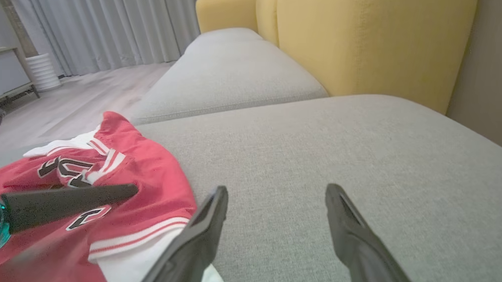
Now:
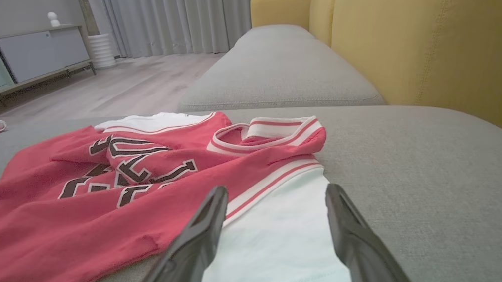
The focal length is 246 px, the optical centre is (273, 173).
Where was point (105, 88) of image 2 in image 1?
[51, 110]
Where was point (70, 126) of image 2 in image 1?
[18, 154]
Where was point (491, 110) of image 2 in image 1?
[419, 90]
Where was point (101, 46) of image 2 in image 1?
[41, 67]
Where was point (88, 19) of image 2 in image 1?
[24, 40]
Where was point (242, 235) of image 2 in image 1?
hidden
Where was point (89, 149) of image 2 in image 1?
[38, 172]
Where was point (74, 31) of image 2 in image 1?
[10, 54]
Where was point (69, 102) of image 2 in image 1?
[14, 130]
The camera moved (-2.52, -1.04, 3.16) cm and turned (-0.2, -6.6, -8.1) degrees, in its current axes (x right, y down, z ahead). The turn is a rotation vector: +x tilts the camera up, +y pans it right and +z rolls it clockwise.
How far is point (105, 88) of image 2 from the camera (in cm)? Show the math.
In image 1: (51, 110)
Lens distortion: too large to triangulate
Depth by eye ≈ 210.1 cm
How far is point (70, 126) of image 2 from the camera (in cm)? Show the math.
In image 1: (18, 154)
Lens distortion: too large to triangulate
Depth by eye ≈ 41.1 cm
